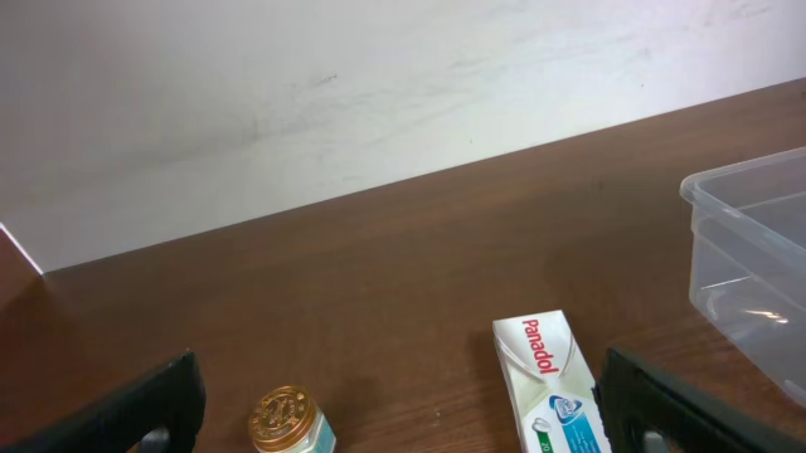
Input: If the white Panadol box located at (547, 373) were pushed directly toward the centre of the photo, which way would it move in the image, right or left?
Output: left
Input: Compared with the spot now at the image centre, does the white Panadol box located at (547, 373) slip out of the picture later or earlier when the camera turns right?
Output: later
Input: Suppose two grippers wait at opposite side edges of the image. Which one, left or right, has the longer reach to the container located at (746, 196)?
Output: left
